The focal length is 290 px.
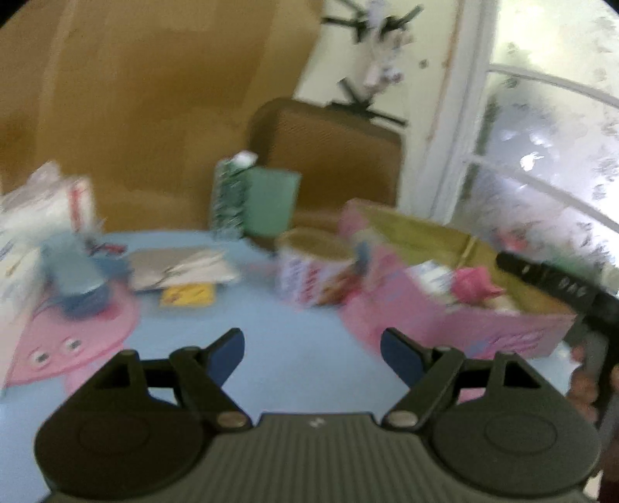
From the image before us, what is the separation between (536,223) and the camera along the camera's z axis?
0.462m

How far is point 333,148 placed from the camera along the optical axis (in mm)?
476

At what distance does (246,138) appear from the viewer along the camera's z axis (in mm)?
410

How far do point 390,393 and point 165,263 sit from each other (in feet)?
0.752

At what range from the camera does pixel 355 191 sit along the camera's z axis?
0.537 meters

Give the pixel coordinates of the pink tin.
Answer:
[456, 328]

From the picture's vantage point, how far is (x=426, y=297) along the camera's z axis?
0.203 meters

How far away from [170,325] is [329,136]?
39.8cm

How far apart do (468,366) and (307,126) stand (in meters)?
0.443

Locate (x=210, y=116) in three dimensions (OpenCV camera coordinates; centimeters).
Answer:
(-15.9, -21.4, 36.2)

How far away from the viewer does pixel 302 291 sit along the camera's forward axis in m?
0.266

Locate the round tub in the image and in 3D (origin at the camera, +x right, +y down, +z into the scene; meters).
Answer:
(316, 277), at (-0.002, 0.014, 0.261)

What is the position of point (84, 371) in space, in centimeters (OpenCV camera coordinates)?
(-15.2, 7.1, 12.9)

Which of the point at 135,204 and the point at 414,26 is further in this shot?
the point at 414,26

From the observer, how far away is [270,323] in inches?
9.28

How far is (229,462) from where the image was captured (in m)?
0.043

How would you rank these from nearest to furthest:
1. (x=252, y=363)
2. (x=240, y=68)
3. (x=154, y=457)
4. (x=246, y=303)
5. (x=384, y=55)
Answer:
1. (x=154, y=457)
2. (x=252, y=363)
3. (x=246, y=303)
4. (x=240, y=68)
5. (x=384, y=55)

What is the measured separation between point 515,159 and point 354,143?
14.36 inches

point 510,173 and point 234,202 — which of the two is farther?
point 510,173
